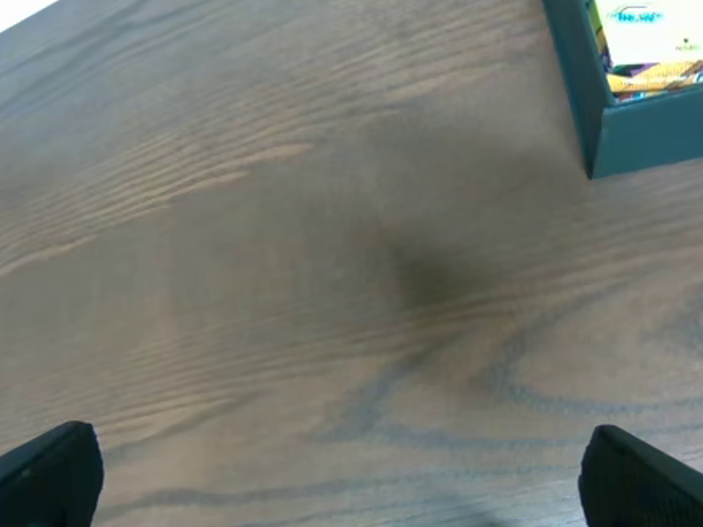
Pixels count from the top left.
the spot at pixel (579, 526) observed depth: 11.3in
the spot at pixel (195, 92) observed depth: 19.2in
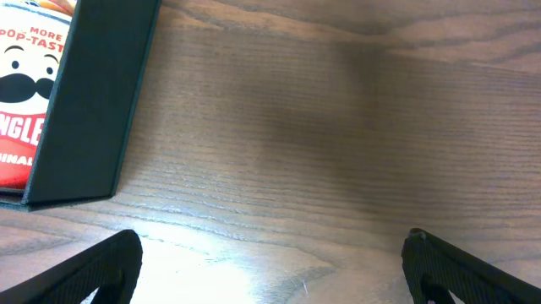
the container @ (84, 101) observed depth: 6.4in
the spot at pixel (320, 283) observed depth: 8.2in
